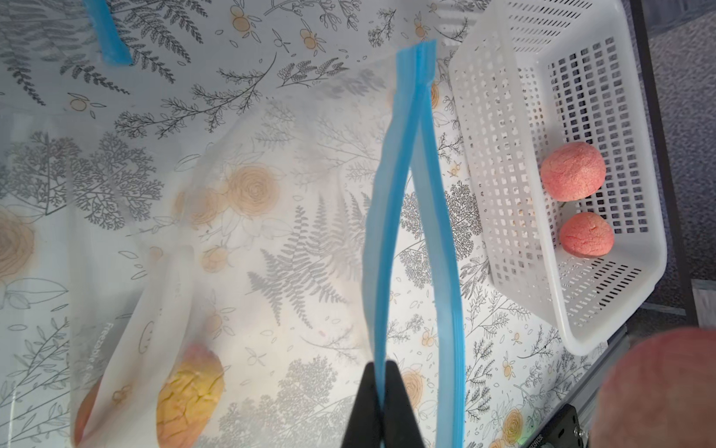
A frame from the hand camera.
**distance from camera to the spot at pixel (x=470, y=203)? Use meters. Answer in JSON.**
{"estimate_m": 0.350}

**Quick one: depth of the spot at pixel (x=42, y=380)? Use meters. Answer in JSON.**
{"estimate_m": 0.191}

**In this image, which is closer: the spot at pixel (x=244, y=93) or the spot at pixel (x=551, y=68)? Answer in JSON.**
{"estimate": "spot at pixel (x=244, y=93)"}

**The spot at pixel (x=386, y=5): how much farther than the spot at pixel (x=157, y=181)? Use meters. Answer in JSON.**
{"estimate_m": 0.087}

**What distance separates the spot at pixel (x=113, y=72) from the camera? Use meters. Answer in JSON.**
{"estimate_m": 0.205}

**how far between the spot at pixel (x=551, y=68) and the spot at pixel (x=470, y=203)
Use meters. Answer in JSON.**
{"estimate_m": 0.249}

